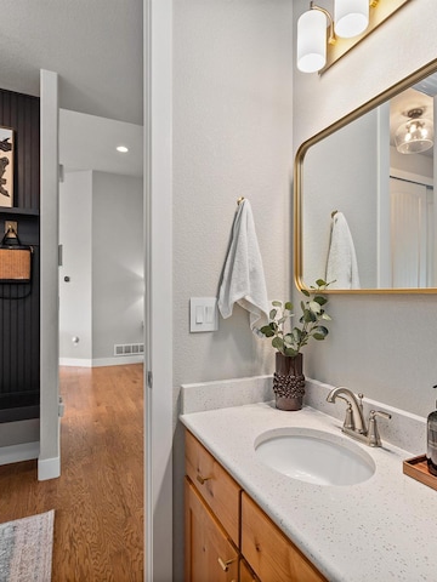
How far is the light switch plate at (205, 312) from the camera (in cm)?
136.7
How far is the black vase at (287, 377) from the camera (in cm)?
134.6
